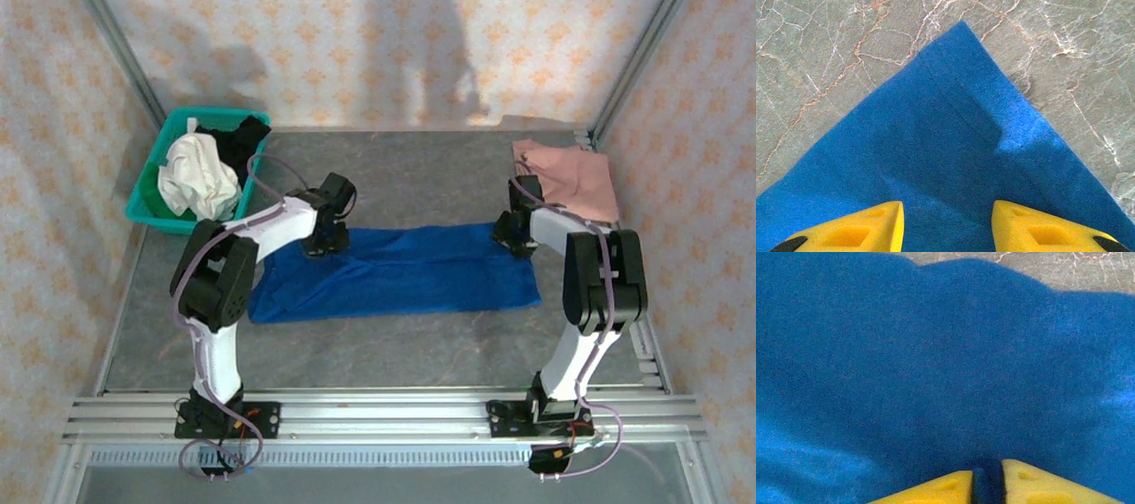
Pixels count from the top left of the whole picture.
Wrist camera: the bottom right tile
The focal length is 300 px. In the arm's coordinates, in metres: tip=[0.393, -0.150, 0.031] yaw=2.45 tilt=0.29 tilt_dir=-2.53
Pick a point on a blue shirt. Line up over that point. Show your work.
Blue shirt: pixel (972, 366)
Where the gripper would land: (984, 462)
Gap right in the image ≈ -0.004 m
Gap up in the image ≈ 0.033 m
Image right, in the arm's axes = (cos(yaw), sin(yaw)) = (cos(2.45), sin(2.45)) = (-0.770, 0.638)
Image up, in the arm's axes = (-sin(yaw), cos(yaw)) = (-0.638, -0.770)
Move = gap right × image right + gap up × image up = -0.004 × (-0.770, 0.638) + 0.033 × (-0.638, -0.770) = (-0.018, -0.028) m
New position = tip + move = (0.393, -0.150) + (-0.018, -0.028) = (0.375, -0.178) m
Distance to move = √((-0.018)² + (-0.028)²) = 0.033 m
Lined up to begin with (within 0.02 m)? 0.033 ≥ 0.02, so no
